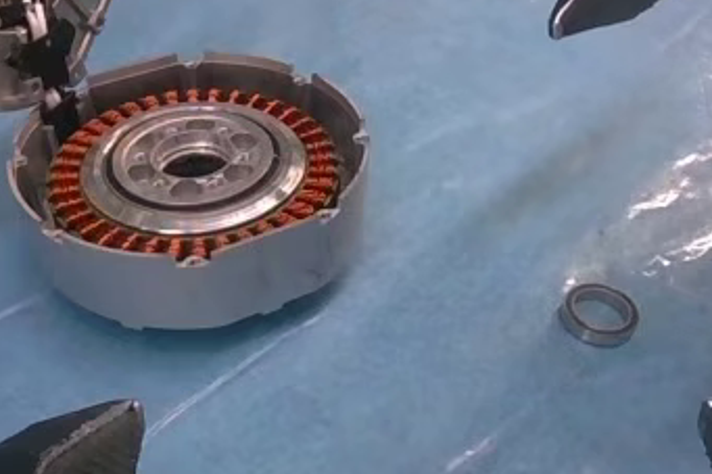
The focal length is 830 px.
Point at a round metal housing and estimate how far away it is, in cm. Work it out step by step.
Location: (201, 207)
Edges: (37, 234), (367, 143)
Apparent size = sqrt((367 - 37)^2 + (234 - 143)^2) = 342 px
Real size: about 8.6 cm
Depth = focal length * real size / apparent size = 830 * 8.6 / 342 = 20.9 cm
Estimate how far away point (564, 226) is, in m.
0.233
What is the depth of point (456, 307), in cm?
21.1
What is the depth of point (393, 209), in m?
0.236
